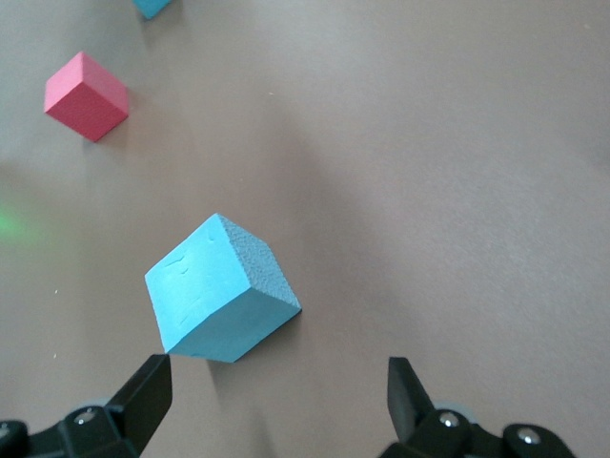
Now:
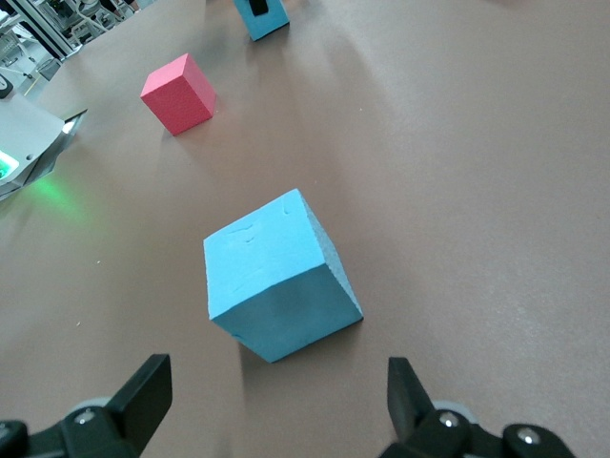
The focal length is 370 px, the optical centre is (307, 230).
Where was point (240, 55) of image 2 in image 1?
[140, 35]
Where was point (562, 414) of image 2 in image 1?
[457, 363]
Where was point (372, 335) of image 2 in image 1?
[311, 323]
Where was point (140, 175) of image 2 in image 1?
[71, 192]
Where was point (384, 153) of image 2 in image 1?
[298, 140]
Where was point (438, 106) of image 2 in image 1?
[341, 82]
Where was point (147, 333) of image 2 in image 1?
[120, 354]
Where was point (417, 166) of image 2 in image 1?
[329, 152]
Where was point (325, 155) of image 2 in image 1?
[245, 148]
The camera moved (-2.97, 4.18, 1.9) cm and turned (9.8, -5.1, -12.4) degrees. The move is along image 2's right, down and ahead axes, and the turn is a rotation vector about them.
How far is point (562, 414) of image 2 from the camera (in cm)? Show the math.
Match in image 1: (457, 363)
Lens distortion: small
With the camera's turn undone = (457, 363) rotated by (-9.8, 5.1, 12.4) degrees = (468, 485)
Shift in x = 468 - 562 = -94 px
Pixels from centre = 468 - 307 = 161 px
Depth = (focal length · move right - pixels from centre · move ahead) / shift = (370 · (-2.97) - 161 · 1.9) / (-94) = (-1098.9 - 305.9) / (-94) = -1404.8 / (-94) = 14.9 cm
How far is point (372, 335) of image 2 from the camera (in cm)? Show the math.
Match in image 1: (311, 323)
Lens distortion: small
With the camera's turn undone = (311, 323) rotated by (-9.8, 5.1, 12.4) degrees = (317, 396)
Shift in y = 396 - 335 = 61 px
Pixels from centre = 396 - 230 = 166 px
Depth = (focal length · move down - pixels from centre · move ahead) / shift = (370 · 4.18 - 166 · 1.9) / 61 = (1546.6 - 315.4) / 61 = 1231.2 / 61 = 20.2 cm
